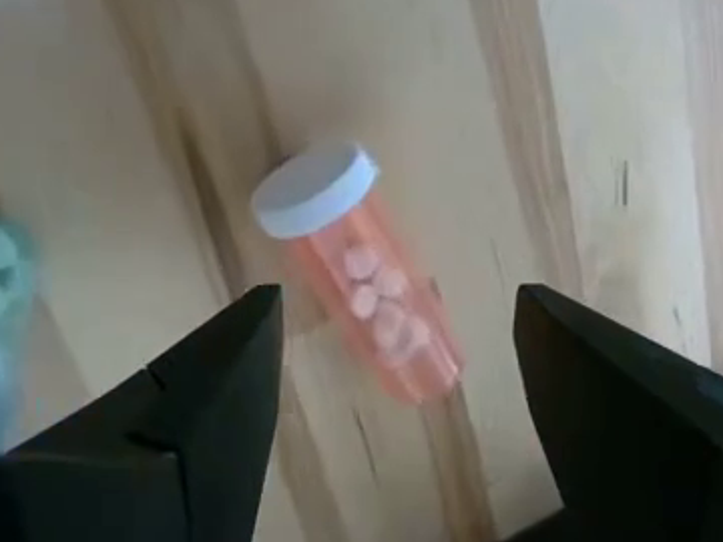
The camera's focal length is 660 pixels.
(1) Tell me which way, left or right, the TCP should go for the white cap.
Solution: left
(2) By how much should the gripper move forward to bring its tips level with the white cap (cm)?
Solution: 5.3
